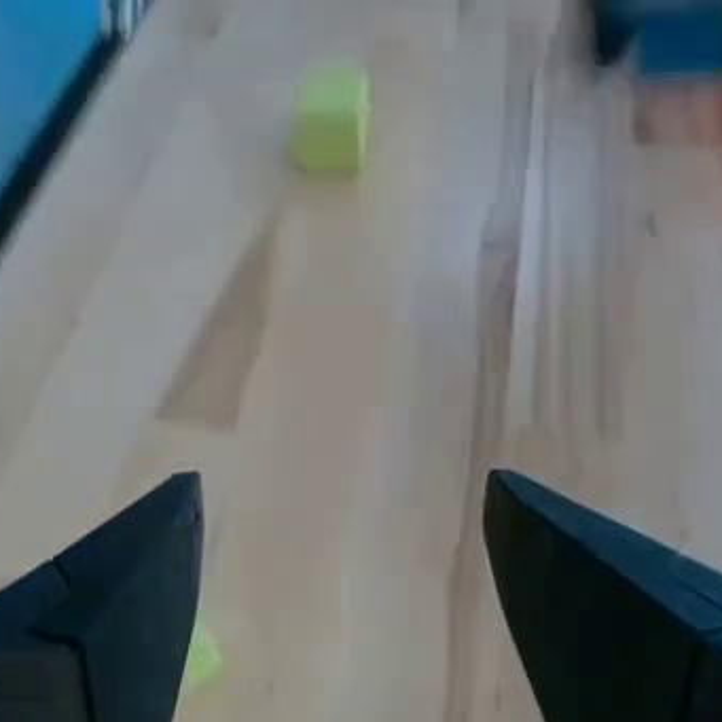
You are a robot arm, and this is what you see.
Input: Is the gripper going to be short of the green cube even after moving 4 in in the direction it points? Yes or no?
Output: yes
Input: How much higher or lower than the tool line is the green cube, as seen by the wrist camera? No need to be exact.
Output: 2 in up
